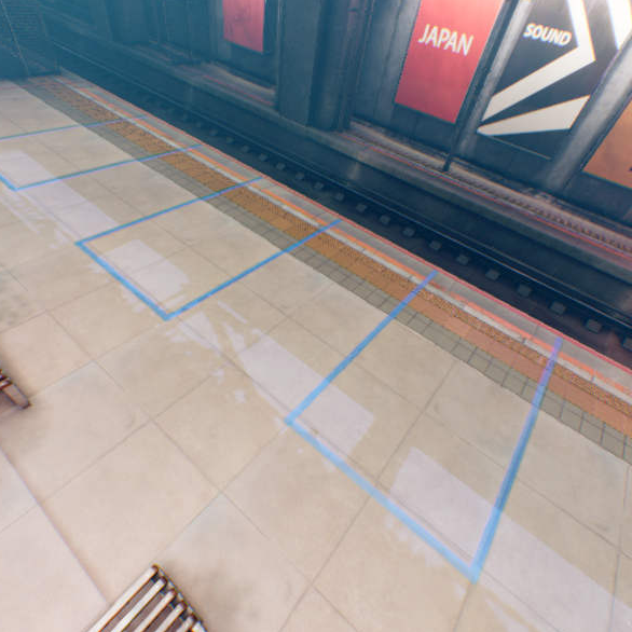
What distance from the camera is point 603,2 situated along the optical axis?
938cm

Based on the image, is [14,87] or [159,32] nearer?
[14,87]

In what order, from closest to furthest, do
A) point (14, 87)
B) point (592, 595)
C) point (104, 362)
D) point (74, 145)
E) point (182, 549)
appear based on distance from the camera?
point (182, 549)
point (592, 595)
point (104, 362)
point (74, 145)
point (14, 87)

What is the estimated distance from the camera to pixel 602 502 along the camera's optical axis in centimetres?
508

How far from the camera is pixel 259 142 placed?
1586cm

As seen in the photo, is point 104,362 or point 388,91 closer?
point 104,362

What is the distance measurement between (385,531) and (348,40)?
49.2 feet

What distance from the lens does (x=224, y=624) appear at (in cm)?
353

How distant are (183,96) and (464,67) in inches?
523

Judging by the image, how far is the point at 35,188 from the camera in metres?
8.58

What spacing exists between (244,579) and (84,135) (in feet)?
42.6

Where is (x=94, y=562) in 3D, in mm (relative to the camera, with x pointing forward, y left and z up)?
(3730, 2466, -2745)

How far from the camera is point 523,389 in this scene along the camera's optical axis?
640 centimetres

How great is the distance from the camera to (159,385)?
5347 millimetres

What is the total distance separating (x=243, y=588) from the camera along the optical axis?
3.77 m

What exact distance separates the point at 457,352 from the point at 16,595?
7.13m

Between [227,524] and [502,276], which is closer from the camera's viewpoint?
[227,524]

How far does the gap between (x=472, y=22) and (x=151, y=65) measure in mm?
15719

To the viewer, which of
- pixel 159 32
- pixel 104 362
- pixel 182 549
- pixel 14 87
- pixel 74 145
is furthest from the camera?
pixel 159 32

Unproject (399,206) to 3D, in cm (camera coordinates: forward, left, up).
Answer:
(1301, -310, 405)

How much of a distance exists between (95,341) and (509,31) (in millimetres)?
14693

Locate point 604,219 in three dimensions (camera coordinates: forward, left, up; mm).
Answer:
(11962, -9818, 3264)

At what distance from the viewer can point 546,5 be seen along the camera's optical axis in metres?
10.1
